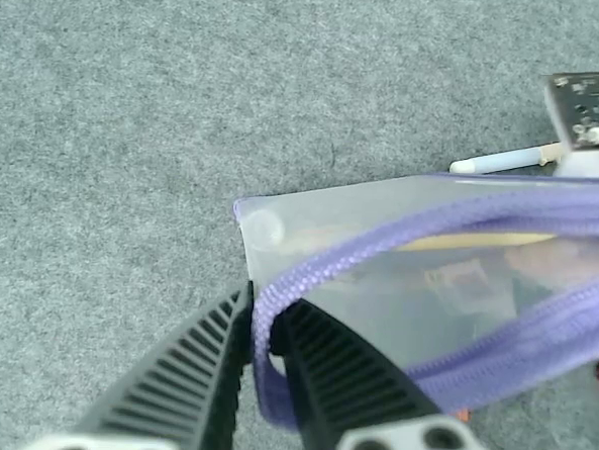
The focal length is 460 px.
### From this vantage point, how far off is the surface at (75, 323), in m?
0.283

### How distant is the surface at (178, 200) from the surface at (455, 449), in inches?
10.0

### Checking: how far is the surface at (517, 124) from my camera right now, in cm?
32.8

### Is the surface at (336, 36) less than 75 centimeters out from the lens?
Yes.

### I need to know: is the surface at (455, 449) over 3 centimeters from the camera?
Yes.

